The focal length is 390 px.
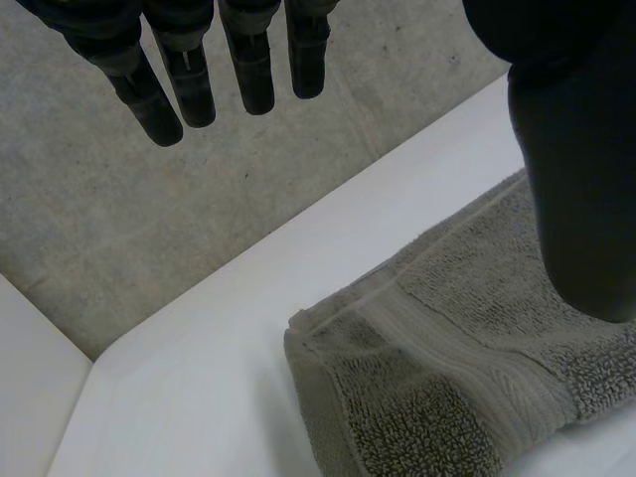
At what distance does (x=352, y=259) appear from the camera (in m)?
0.41

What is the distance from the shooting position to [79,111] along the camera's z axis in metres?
0.52

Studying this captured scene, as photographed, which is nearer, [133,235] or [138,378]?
[138,378]

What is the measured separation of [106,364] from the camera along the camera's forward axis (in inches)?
21.25

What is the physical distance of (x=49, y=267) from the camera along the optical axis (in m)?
0.55

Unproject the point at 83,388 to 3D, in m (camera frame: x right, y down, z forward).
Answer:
(-0.311, 0.194, 0.512)

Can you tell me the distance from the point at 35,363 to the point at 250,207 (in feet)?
1.14

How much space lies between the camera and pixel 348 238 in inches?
18.36

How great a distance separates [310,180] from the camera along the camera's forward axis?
0.65m

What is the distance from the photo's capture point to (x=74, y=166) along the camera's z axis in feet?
1.75

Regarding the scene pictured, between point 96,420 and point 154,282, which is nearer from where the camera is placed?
point 96,420

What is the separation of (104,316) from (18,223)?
0.574 ft

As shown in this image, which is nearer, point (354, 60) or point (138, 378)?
point (138, 378)

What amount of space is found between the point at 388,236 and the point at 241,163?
29.5cm

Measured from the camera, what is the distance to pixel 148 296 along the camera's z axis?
23.86 inches

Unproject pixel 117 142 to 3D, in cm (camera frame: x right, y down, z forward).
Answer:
(-28.3, -14.0, 54.5)

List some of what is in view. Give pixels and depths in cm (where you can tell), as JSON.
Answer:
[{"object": "towel", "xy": [426, 369]}, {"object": "white table", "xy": [198, 397], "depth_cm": 34.2}]

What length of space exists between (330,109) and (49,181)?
422mm
